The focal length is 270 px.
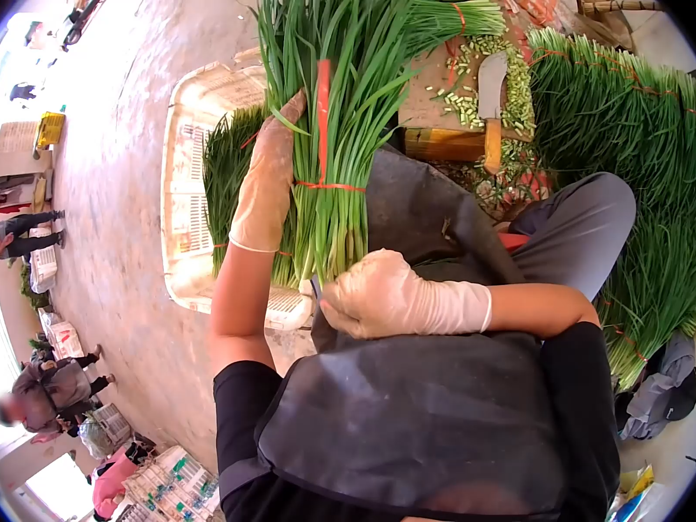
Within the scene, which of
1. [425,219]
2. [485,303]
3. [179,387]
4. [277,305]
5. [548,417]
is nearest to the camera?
[548,417]

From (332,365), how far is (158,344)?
1.627 metres

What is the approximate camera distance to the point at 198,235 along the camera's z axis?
2.494ft

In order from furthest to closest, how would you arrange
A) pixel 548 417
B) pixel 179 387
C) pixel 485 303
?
pixel 179 387, pixel 485 303, pixel 548 417

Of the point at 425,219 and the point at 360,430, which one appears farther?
the point at 425,219

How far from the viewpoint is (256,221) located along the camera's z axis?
0.278 meters

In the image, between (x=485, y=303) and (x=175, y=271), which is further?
(x=175, y=271)

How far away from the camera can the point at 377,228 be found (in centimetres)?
43.3

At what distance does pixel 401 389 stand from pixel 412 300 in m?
0.083

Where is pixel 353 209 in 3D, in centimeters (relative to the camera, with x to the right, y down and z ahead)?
(0.6, -5.9, 30.2)

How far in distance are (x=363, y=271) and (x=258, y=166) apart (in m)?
0.158

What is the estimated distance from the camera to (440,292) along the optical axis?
0.839 ft

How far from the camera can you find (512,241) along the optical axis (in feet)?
1.530

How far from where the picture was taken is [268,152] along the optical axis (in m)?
0.259

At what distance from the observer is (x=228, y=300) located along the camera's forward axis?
313 millimetres

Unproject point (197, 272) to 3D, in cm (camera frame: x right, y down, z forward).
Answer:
(-46.6, 3.6, 73.4)

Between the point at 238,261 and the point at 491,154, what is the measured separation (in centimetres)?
46.8

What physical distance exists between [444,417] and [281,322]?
45.4 centimetres

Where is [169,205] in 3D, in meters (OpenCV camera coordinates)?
(-0.498, -0.159, 0.615)

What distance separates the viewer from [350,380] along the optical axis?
0.229 m

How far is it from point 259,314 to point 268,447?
0.211 m

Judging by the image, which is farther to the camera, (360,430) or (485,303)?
(485,303)

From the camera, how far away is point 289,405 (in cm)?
21.0
